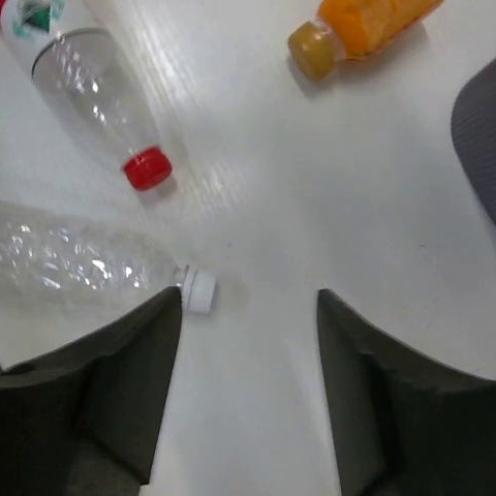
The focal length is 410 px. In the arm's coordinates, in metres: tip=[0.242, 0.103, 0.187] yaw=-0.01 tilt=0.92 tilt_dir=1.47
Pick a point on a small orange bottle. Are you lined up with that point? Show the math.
Small orange bottle: at (351, 30)
Where the gripper would land, going straight down: (230, 278)
Error right in the picture ≈ 0.084 m
Error up in the picture ≈ 0.183 m
Picture right, in the arm's axes = (cos(yaw), sin(yaw)) = (cos(-0.01), sin(-0.01)) = (1.000, -0.010)
Picture up, in the arm's axes = (-sin(yaw), cos(yaw)) = (0.010, 1.000)
Move = error right × picture right + error up × picture up = 0.084 × (1.000, -0.010) + 0.183 × (0.010, 1.000) = (0.086, 0.182) m
Target = tip + move = (0.242, 0.103) + (0.086, 0.182) = (0.328, 0.285) m
Distance to move = √(0.086² + 0.182²) = 0.201 m
Lined up (within 0.02 m)? 0.201 ≥ 0.02, so no
